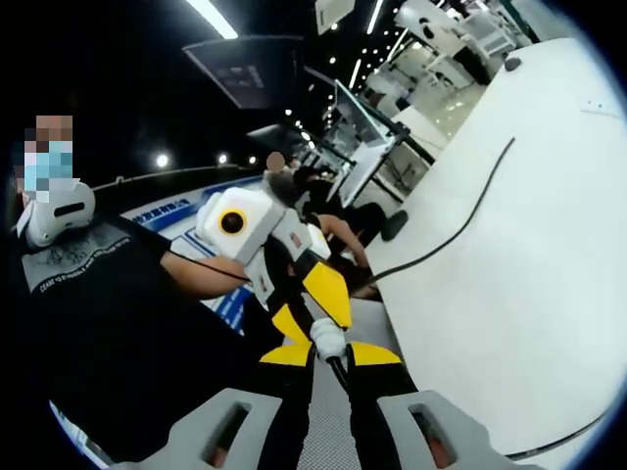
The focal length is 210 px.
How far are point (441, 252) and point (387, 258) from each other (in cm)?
17.6

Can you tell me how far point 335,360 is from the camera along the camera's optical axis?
10.6cm

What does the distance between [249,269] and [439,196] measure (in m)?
0.450

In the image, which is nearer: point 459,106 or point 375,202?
point 375,202

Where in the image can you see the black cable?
[339,373]

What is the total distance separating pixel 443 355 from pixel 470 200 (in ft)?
0.960

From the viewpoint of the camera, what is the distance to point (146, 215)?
4.786ft

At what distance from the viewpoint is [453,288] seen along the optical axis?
0.867ft

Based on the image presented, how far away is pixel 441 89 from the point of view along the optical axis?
287.6cm

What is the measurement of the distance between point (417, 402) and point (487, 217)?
1.122 feet

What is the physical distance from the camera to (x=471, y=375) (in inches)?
5.96

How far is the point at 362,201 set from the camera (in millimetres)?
1750

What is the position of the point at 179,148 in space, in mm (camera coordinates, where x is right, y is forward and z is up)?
(-1766, 1921, 1178)

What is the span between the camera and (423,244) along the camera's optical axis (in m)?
0.399

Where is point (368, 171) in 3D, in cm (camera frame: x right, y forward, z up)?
(13.7, 57.8, 21.2)

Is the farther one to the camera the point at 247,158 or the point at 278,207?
the point at 247,158

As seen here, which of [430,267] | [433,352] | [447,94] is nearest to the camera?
[433,352]

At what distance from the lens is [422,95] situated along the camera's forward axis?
11.655 feet

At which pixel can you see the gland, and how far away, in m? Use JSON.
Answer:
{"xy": [328, 338], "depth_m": 0.115}
